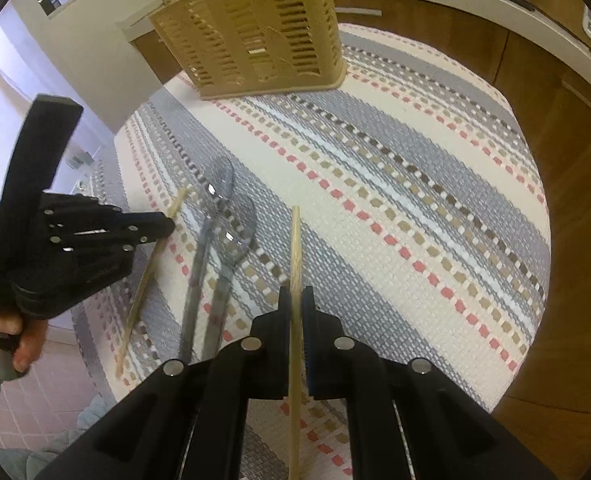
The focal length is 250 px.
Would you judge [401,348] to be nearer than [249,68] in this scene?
Yes

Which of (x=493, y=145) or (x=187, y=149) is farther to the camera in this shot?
(x=187, y=149)

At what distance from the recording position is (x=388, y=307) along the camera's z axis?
0.141 meters

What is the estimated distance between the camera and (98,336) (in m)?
0.186

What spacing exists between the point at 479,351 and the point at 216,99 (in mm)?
358

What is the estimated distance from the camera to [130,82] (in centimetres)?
56.4

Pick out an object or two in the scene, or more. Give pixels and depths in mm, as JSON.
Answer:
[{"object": "slotted beige plastic basket", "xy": [257, 38], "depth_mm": 171}, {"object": "mat", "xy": [398, 200], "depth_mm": 163}, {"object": "thin wooden chopstick", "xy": [144, 284], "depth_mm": 191}]

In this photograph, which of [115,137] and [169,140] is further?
[115,137]

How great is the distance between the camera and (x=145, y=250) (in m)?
0.204

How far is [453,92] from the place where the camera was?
0.185 meters

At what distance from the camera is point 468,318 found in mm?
124

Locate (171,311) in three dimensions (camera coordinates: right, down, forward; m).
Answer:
(-0.099, 0.057, 0.175)

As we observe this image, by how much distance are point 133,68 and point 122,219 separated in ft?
2.570

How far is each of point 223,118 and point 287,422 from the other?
286 millimetres

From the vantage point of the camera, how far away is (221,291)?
0.170 meters

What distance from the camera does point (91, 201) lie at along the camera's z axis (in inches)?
6.07

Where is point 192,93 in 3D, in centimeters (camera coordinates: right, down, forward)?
(-14.9, -21.0, 28.9)

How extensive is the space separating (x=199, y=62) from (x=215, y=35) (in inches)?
1.99
